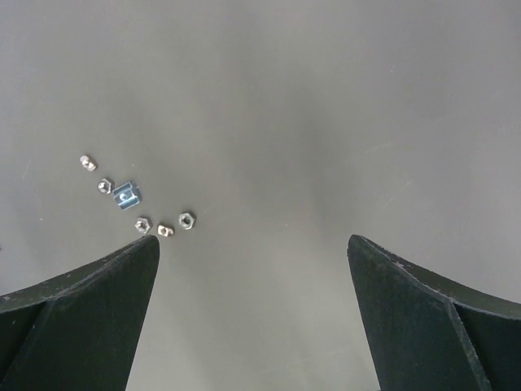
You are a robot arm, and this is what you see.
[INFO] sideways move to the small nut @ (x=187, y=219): left: 0.057 metres
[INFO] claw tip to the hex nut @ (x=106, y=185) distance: 0.188 metres
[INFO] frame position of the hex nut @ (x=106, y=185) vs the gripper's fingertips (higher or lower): higher
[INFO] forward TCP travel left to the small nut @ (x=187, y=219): 0.078 metres
